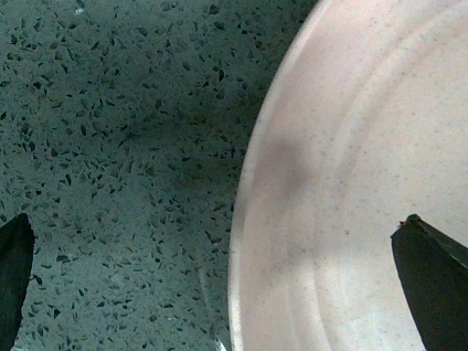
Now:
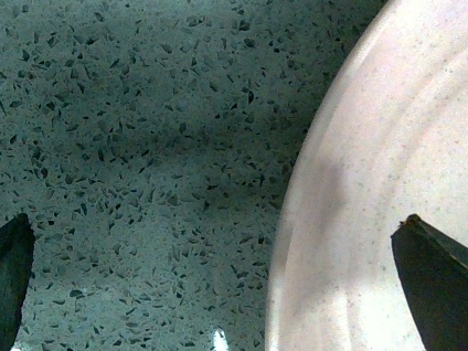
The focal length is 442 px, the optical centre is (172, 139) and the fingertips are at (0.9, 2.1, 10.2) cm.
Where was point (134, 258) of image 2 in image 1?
[115, 225]
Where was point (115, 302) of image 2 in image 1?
[98, 266]
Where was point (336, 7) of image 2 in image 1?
out of view
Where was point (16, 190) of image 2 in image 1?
[6, 162]
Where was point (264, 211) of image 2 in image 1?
[235, 181]
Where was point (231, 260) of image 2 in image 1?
[205, 227]
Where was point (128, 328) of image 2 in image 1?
[111, 290]
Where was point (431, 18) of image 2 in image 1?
out of view
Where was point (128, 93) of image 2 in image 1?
[108, 72]
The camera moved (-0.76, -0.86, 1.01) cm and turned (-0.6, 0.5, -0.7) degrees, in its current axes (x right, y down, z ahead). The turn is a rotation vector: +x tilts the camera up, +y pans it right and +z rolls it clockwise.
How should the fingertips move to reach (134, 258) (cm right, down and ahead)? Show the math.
Match in image 1: (115, 225)
Lens distortion: small
With the camera's turn undone = (115, 225) rotated by (0.6, -0.5, 0.7) degrees = (110, 220)
Disparity in y = 220 - 258 = -38 px
Pixels from centre = 220 - 139 = 81 px
Depth = (focal length * move down - pixels from centre * move ahead) / disparity = (442 * (-0.86) - 81 * 1.01) / (-38) = (-380.12 - 81.81) / (-38) = -461.93 / (-38) = 12.2 cm
Right of the camera = (x - centre x) * depth / focal length = (134 - 172) * 12.2 / 442 = -1.0 cm
Down from the camera = (y - centre y) * depth / focal length = (258 - 139) * 12.2 / 442 = 3.3 cm
From the fingertips = (right, down, depth) - fingertips = (-1.0, 3.3, 12.2) - (0.9, 2.1, 10.2) = (-1.9, 1.2, 2.0) cm
Between the fingers? no
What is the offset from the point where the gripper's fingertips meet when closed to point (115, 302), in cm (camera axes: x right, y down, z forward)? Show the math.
Match in image 1: (98, 266)
Lens distortion: small
With the camera's turn undone = (98, 266) rotated by (0.6, -0.5, 0.7) degrees = (93, 260)
Disparity in y = 260 - 302 = -42 px
Pixels from centre = 260 - 139 = 121 px
Depth = (focal length * move down - pixels from centre * move ahead) / disparity = (442 * (-0.86) - 121 * 1.01) / (-42) = (-380.12 - 122.21) / (-42) = -502.33 / (-42) = 12.0 cm
Right of the camera = (x - centre x) * depth / focal length = (115 - 172) * 12.0 / 442 = -1.5 cm
Down from the camera = (y - centre y) * depth / focal length = (302 - 139) * 12.0 / 442 = 4.4 cm
From the fingertips = (right, down, depth) - fingertips = (-1.5, 4.4, 12.0) - (0.9, 2.1, 10.2) = (-2.4, 2.3, 1.8) cm
Between the fingers? no
